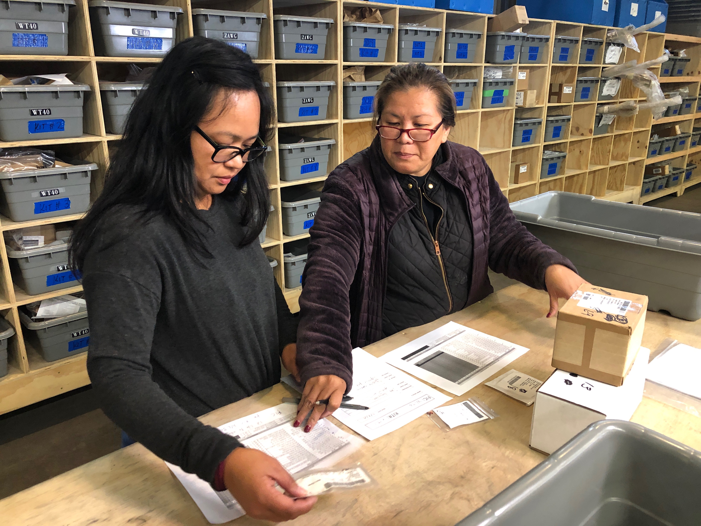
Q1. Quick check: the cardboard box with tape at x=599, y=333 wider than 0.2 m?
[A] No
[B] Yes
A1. [A]

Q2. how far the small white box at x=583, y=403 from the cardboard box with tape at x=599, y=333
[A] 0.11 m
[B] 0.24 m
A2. [A]

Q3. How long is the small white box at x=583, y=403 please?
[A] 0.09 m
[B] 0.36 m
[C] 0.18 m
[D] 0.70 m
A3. [C]

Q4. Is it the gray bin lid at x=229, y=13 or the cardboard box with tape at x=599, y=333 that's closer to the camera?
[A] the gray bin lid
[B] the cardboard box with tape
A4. [B]

